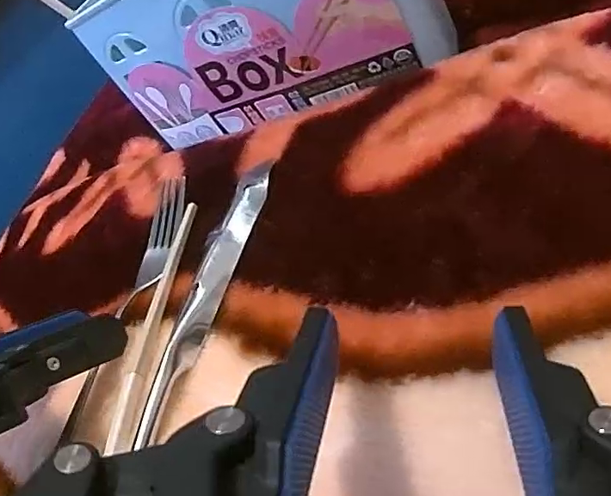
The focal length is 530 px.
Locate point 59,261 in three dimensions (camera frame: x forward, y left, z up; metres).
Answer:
(0.306, 0.155, -0.012)

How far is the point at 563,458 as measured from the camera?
0.071 meters

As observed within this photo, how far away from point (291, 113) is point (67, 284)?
160 mm

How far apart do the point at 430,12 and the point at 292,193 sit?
0.353 ft

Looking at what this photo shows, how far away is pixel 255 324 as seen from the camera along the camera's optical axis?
180 mm

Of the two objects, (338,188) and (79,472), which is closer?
(79,472)

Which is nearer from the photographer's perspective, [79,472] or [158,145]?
[79,472]

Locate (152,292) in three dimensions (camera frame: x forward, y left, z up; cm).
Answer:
(22.7, 6.8, -2.0)

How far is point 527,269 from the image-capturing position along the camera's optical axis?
0.135m

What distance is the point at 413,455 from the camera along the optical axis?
0.397 ft

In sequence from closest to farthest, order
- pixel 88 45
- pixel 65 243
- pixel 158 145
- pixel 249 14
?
pixel 249 14, pixel 88 45, pixel 65 243, pixel 158 145

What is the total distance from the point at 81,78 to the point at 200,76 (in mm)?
541

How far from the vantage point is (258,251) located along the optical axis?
0.667 feet

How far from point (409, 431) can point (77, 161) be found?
406mm

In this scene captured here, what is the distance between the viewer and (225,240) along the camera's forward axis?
21.7 cm

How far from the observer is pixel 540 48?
0.613ft

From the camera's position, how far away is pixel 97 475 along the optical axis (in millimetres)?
76

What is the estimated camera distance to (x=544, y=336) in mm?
121

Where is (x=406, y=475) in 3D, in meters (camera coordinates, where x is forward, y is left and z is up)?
(0.119, -0.022, -0.056)

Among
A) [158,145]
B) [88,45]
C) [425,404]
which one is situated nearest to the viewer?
[425,404]

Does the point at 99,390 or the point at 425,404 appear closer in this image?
the point at 425,404

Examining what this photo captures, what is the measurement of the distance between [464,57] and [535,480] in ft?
0.621

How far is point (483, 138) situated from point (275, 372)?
120 millimetres
